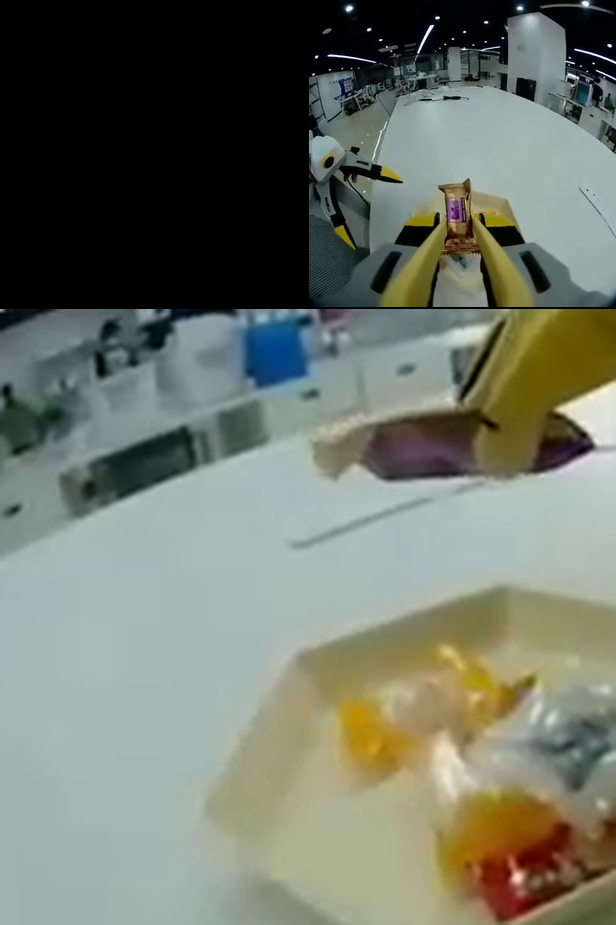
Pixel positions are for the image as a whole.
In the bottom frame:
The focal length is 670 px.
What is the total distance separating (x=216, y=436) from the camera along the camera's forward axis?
315.2 cm

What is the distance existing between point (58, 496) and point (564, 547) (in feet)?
7.22

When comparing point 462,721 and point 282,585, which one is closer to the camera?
point 462,721

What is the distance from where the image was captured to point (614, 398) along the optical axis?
906 millimetres

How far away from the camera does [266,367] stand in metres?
2.52

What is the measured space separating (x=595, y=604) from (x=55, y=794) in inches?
12.33

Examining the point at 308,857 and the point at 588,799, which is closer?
the point at 588,799

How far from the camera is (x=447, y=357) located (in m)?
2.71

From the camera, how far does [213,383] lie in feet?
8.24

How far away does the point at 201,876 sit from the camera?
265 millimetres

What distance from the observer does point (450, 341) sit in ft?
9.10

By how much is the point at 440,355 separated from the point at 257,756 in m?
2.75

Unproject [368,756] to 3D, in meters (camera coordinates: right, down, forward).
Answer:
(0.024, 0.057, 0.276)

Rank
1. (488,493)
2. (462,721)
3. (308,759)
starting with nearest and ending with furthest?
1. (462,721)
2. (308,759)
3. (488,493)

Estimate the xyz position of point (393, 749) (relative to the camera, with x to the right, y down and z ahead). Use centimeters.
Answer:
(3.5, 5.5, 27.5)

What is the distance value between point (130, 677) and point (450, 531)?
0.27 metres

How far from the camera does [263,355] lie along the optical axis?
8.230ft
